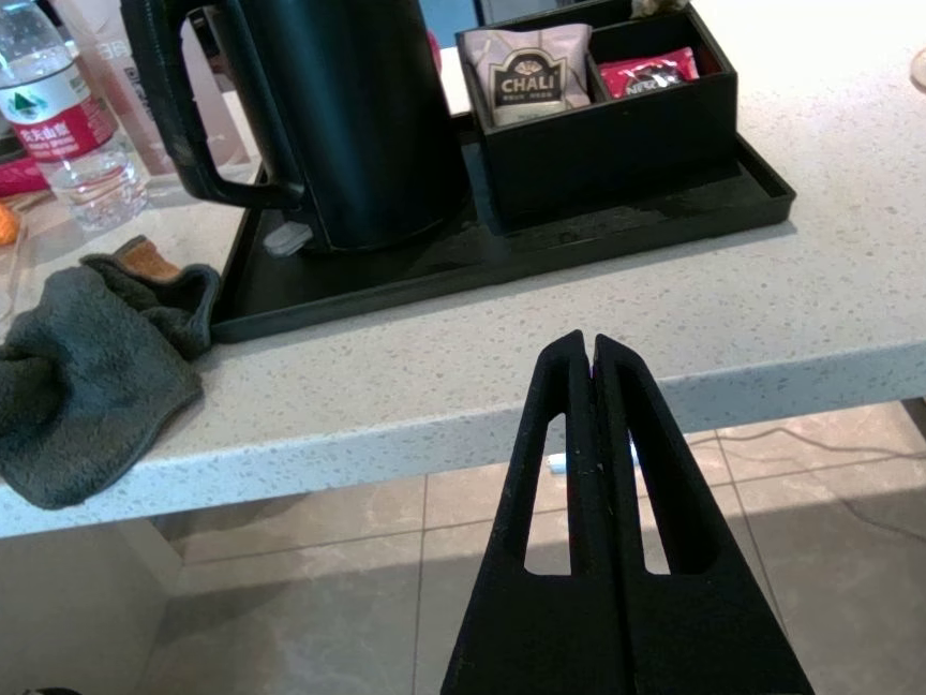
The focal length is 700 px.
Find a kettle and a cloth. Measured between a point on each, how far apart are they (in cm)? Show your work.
Kettle: at (330, 62), depth ≈ 39.3 cm
Cloth: at (59, 400), depth ≈ 38.5 cm
Difference across the image ≈ 24.3 cm
Depth difference = 39.3 - 38.5 = 0.8 cm
Straight-line distance = √(difference across the image² + depth difference²) = √(24.3² + 0.8²) = 24.3 cm
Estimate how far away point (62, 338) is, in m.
0.383
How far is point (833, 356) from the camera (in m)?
0.344
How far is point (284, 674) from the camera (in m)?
1.196
